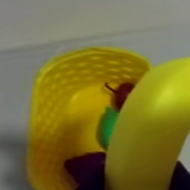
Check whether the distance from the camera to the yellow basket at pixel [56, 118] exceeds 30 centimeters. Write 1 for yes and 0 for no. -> 1
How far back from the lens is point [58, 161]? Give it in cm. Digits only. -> 43.8
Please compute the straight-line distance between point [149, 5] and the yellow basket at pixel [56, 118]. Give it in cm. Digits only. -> 27.8
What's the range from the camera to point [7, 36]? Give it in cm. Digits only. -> 56.9
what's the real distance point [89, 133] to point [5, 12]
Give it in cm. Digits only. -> 29.7
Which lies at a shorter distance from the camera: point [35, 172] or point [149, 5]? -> point [35, 172]
